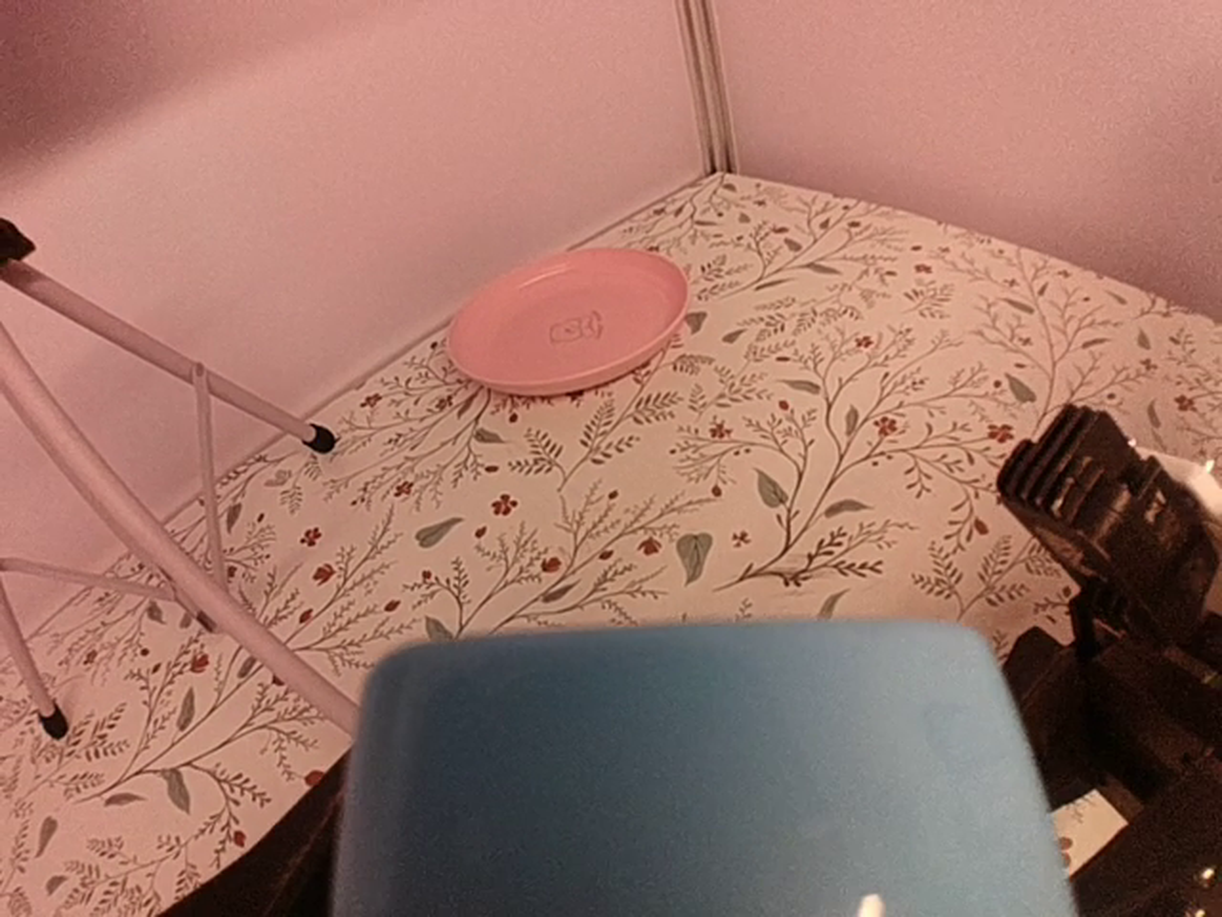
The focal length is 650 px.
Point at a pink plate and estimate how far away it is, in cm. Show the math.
Pixel: (569, 319)
Edges: (453, 360), (685, 283)
Span in pixels = sqrt((685 - 453)^2 + (360 - 283)^2) = 244 px
True span: about 19.3 cm
Distance = focal length * true span / span in pixels = 650 * 19.3 / 244 = 51.4 cm
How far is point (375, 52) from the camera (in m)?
0.457
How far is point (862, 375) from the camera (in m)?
0.418
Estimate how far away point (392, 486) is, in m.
0.435
